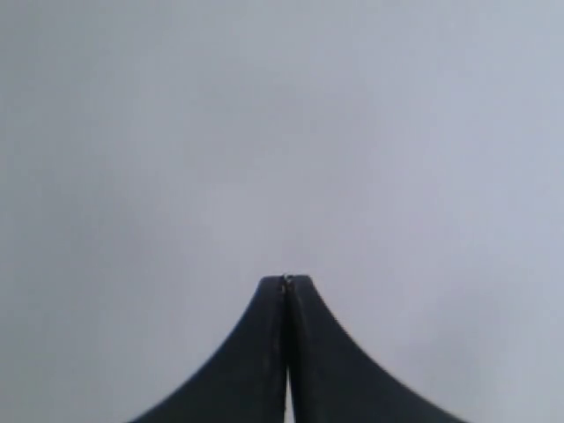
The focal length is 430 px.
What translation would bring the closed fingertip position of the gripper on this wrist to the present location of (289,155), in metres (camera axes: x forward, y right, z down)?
(0.228, 0.006, -0.061)

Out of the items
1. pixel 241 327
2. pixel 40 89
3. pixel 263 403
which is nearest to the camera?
pixel 263 403

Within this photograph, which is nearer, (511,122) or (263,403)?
(263,403)

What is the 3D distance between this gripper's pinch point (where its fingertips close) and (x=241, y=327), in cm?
3.4

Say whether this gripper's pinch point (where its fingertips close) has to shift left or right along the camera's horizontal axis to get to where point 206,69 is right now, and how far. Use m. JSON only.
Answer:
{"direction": "left", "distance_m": 0.060}

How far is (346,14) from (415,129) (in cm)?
10.7

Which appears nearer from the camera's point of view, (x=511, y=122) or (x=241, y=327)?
(x=241, y=327)

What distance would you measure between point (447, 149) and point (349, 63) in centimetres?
10.6

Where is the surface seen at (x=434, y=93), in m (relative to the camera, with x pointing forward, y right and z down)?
(0.352, 0.124, -0.079)

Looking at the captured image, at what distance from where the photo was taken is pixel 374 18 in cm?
34.8

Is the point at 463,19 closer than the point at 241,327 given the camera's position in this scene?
No

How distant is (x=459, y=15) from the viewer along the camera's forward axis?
0.351m

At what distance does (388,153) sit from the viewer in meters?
0.352

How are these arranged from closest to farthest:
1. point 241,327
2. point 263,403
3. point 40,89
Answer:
point 263,403, point 241,327, point 40,89

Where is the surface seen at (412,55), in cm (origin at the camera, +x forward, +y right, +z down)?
(35.0, 10.6, -11.0)

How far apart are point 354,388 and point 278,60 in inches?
12.20

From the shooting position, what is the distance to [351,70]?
13.72 inches

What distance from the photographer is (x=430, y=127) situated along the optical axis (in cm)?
35.3

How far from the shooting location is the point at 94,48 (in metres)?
0.339

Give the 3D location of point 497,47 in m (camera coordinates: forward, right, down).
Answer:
(0.352, 0.174, -0.116)

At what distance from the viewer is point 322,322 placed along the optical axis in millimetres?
89

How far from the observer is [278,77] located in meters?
0.346

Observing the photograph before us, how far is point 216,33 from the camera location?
13.51 inches

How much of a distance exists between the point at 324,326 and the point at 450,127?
1.003ft

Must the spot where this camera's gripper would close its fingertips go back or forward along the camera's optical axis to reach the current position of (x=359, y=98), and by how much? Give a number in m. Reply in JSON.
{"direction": "forward", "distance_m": 0.230}

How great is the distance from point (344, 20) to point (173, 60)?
139 mm
